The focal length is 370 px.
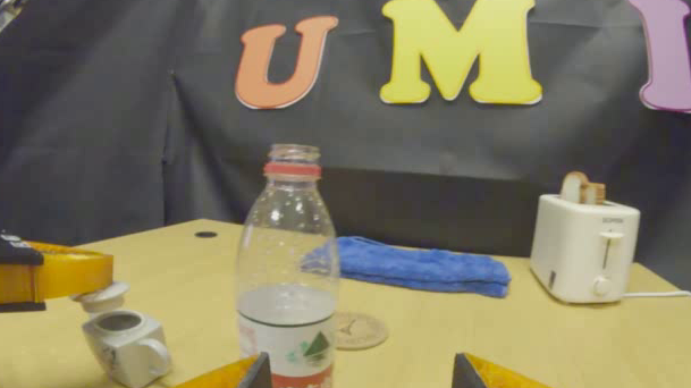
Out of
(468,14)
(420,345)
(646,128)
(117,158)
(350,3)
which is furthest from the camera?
(117,158)

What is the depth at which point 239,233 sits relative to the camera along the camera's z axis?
918 mm

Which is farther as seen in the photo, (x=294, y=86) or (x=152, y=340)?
(x=294, y=86)

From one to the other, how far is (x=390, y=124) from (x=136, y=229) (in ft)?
3.045

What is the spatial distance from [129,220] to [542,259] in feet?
3.921

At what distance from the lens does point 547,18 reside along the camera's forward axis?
621mm

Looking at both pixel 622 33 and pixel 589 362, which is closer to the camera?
pixel 589 362

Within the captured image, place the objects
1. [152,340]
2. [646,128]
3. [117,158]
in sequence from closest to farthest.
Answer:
[152,340]
[646,128]
[117,158]

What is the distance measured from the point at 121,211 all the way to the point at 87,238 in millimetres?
164

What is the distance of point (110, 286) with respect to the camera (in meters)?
0.239

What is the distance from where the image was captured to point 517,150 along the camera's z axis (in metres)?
0.670

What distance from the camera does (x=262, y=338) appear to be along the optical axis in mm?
186

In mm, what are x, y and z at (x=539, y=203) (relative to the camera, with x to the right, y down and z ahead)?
(373, 20, 628)

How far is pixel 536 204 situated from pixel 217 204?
0.884m

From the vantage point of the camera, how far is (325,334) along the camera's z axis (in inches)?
7.70

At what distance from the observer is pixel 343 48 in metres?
0.869

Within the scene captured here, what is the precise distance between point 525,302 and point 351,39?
791 millimetres

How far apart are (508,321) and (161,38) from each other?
142.0 centimetres

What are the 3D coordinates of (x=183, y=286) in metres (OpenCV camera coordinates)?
(-0.251, 0.159, 0.501)

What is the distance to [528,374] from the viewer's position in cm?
28.4

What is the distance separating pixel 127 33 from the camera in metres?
0.980

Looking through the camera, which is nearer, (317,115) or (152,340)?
(152,340)

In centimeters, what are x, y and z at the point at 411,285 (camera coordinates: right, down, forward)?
(10.5, 16.7, 55.9)
